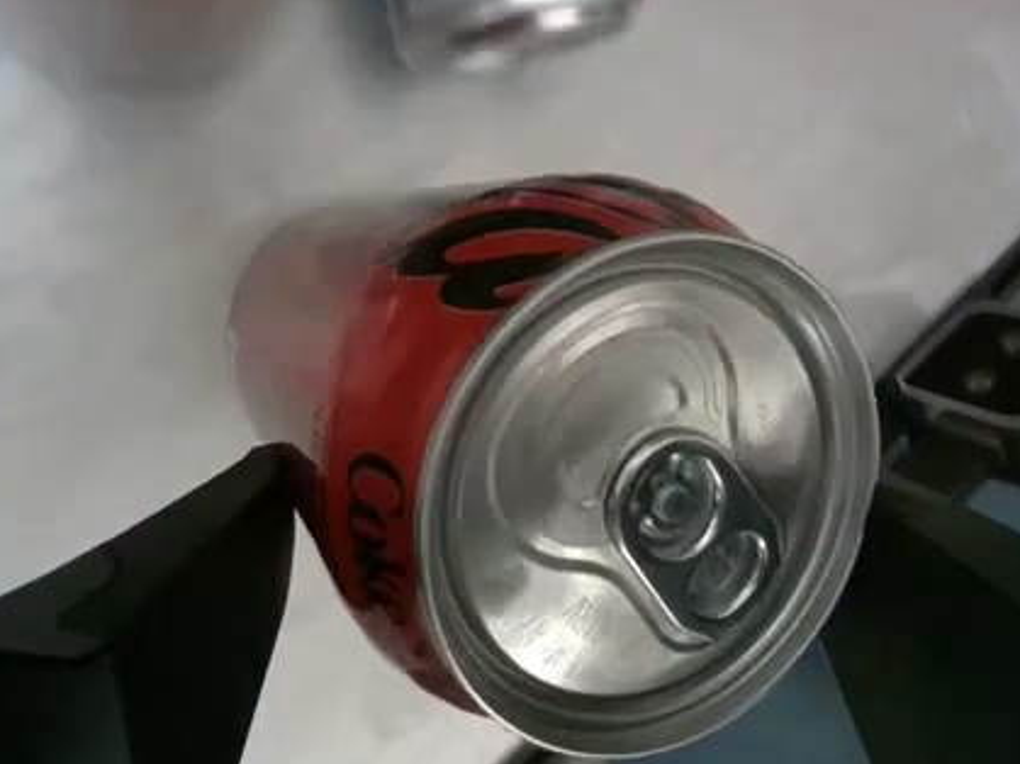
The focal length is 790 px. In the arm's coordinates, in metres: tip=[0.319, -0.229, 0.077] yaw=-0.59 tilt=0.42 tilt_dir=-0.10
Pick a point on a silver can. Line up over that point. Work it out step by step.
Silver can: at (648, 470)
Spot straight below the gripper: (525, 479)
Offset right in the picture ≈ -0.003 m
Offset up in the picture ≈ 0.011 m
Picture right, in the arm's axes = (cos(yaw), sin(yaw)) = (cos(-0.59), sin(-0.59)) = (0.831, -0.556)
Picture up, in the arm's axes = (-sin(yaw), cos(yaw)) = (0.556, 0.831)
Move = offset right × picture right + offset up × picture up = -0.003 × (0.831, -0.556) + 0.011 × (0.556, 0.831) = (0.004, 0.011) m
Goal = tip + move = (0.319, -0.229) + (0.004, 0.011) = (0.323, -0.218) m
Distance to move = √(0.004² + 0.011²) = 0.012 m
Lined up before the move (within 0.02 m)? 0.012 < 0.02, so yes
